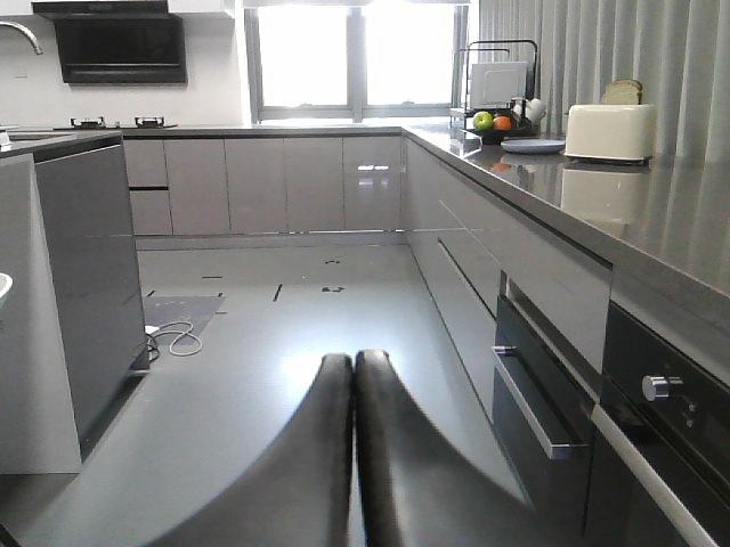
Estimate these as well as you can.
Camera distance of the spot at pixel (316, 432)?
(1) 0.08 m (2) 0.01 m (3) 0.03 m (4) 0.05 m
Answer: (1) 0.08 m
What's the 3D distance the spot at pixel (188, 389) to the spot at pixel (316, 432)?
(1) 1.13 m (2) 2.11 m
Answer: (2) 2.11 m
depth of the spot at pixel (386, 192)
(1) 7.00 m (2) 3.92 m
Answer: (2) 3.92 m
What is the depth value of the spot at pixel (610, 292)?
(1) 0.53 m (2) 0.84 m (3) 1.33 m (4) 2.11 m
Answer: (2) 0.84 m
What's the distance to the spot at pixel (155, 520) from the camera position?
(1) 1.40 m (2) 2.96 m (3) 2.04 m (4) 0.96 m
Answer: (1) 1.40 m
